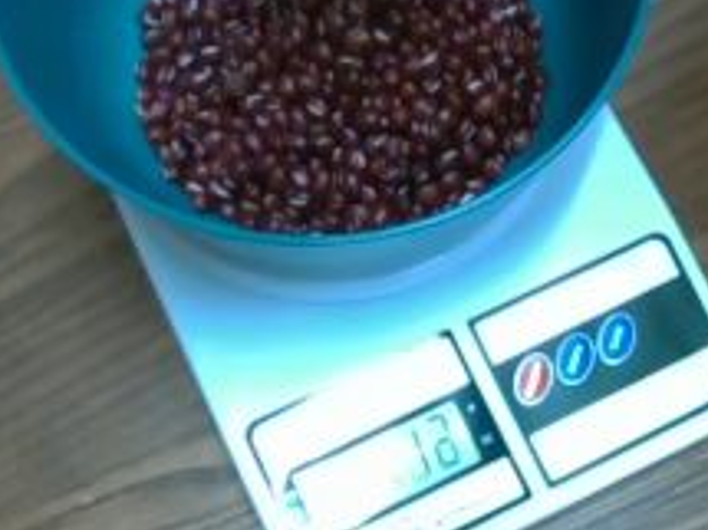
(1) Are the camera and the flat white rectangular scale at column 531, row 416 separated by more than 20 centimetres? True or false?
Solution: true
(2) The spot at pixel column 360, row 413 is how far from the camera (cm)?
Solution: 31.4 centimetres
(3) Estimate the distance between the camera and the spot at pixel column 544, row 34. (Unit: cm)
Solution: 31.9 centimetres
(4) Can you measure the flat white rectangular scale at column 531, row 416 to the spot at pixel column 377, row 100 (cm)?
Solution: 10.2 centimetres
